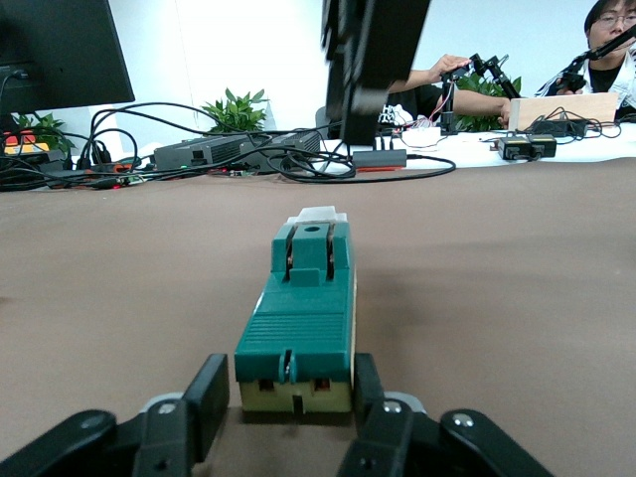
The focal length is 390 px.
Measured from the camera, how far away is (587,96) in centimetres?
106.7

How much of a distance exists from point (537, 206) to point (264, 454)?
0.372 m

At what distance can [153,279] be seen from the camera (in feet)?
0.944

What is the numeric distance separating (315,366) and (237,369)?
0.030 metres

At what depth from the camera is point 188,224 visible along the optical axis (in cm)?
42.2

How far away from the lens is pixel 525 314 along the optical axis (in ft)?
0.681

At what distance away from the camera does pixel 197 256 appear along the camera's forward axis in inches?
12.88

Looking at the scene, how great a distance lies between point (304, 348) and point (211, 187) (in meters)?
0.510

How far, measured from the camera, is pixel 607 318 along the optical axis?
0.199 m

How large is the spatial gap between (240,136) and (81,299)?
683 mm

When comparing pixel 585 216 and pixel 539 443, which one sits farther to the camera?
pixel 585 216

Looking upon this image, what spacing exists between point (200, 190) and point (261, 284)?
369mm

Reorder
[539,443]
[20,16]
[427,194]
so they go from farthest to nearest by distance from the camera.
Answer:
[20,16] → [427,194] → [539,443]

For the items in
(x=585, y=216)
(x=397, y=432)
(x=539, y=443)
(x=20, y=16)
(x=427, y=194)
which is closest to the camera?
(x=397, y=432)

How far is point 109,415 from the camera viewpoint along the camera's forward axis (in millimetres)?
109

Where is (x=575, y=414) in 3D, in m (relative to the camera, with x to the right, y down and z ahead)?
(0.095, 0.064, 0.142)

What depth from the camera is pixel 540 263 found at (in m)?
0.265

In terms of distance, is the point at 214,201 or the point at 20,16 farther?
the point at 20,16

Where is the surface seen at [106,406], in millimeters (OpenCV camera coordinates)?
(-92, 70, 163)

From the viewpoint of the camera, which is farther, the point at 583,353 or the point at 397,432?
the point at 583,353

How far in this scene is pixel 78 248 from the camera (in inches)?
14.46

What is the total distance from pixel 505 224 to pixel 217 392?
0.301m

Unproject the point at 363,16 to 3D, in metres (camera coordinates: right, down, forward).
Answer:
(0.021, -0.112, 0.189)
